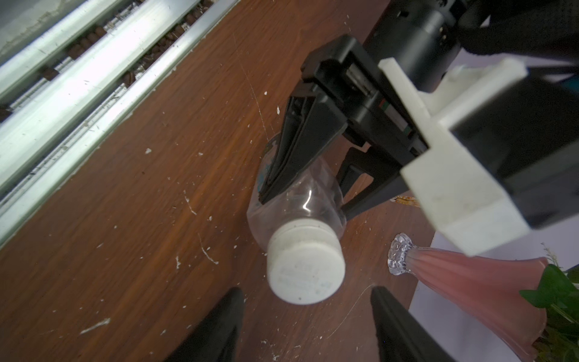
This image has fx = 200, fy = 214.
- the white cap at (306, 264) depth from viewpoint: 100 millimetres
- the pink vase at (479, 283) depth from viewpoint: 328 millimetres
- the white cap at (306, 264) offset left or right of the gripper: Right by 3 millimetres
- the white cap at (306, 264) vertical offset from gripper line, end-effector frame: Up by 9 millimetres
- TCP lateral offset to the pink vase at (479, 283): Right by 290 millimetres
